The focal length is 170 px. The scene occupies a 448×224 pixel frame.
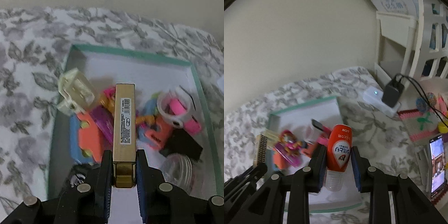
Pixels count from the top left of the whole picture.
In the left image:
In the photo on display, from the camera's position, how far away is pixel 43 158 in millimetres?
207

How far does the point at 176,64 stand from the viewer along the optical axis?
303 mm

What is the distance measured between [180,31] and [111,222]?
455 millimetres

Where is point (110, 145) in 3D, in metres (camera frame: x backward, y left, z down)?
(-0.217, 0.002, 0.043)

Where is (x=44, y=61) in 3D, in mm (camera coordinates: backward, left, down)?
(-277, 119, -87)

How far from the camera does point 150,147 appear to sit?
0.762 feet

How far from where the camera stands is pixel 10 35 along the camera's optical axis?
29.7cm

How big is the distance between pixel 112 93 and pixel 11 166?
17.0 cm

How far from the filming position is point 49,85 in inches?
10.20

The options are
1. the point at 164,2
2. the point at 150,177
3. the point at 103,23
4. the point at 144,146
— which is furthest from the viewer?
the point at 164,2

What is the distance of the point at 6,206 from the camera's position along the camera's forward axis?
0.166 m

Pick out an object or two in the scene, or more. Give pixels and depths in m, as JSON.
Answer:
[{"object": "gold box", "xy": [124, 126], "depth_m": 0.118}, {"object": "teal-rimmed tray", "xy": [202, 99], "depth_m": 0.267}]

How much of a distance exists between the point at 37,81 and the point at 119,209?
224 mm

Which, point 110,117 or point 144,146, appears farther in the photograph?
point 144,146

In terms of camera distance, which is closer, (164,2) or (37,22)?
(37,22)

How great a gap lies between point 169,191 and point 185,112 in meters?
0.146

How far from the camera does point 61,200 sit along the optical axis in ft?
0.220

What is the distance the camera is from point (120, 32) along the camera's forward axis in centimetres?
34.7
